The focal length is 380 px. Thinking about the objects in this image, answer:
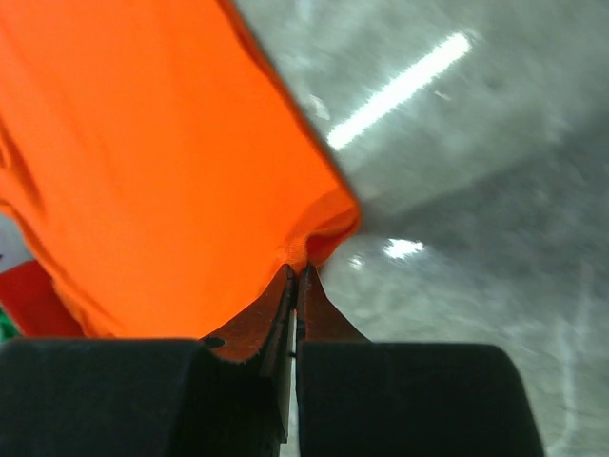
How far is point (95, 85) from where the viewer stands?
0.702 feet

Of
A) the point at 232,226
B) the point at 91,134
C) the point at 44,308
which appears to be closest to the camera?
the point at 232,226

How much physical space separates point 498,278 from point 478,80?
0.065 m

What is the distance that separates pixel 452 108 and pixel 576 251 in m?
0.055

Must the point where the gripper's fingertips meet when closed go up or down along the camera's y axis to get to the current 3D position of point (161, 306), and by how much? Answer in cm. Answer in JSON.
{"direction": "down", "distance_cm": 4.7}

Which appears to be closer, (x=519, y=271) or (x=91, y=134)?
(x=519, y=271)

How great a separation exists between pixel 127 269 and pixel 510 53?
30.3 centimetres

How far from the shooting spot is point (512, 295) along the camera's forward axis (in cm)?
12.5

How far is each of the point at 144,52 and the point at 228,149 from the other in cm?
6.4

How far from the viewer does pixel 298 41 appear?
0.431 ft

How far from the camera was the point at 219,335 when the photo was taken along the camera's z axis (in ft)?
0.261

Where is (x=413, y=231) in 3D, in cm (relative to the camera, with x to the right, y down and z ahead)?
(3.7, 0.2, 13.8)

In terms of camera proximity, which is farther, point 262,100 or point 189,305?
point 189,305

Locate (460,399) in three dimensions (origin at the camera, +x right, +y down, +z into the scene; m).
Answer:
(0.012, 0.014, 0.031)

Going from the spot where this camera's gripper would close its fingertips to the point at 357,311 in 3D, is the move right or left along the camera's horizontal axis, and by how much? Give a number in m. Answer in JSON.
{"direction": "right", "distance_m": 0.027}

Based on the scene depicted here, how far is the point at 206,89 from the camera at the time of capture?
6.47 inches

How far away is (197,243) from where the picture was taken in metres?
0.226

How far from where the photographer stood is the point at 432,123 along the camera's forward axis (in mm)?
116

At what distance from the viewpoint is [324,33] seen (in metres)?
0.124

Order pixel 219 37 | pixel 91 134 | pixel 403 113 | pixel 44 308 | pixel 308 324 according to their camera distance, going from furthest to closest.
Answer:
pixel 44 308, pixel 91 134, pixel 219 37, pixel 403 113, pixel 308 324

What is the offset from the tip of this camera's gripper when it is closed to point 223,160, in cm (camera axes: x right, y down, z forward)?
(-3.7, -5.0, 2.9)

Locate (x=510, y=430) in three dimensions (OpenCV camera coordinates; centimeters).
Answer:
(1.6, 1.6, 2.9)

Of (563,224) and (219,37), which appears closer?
(563,224)

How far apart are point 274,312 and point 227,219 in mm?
111

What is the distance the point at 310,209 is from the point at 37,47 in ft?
0.697

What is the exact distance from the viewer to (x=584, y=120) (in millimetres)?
92

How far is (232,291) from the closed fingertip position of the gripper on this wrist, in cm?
9.2
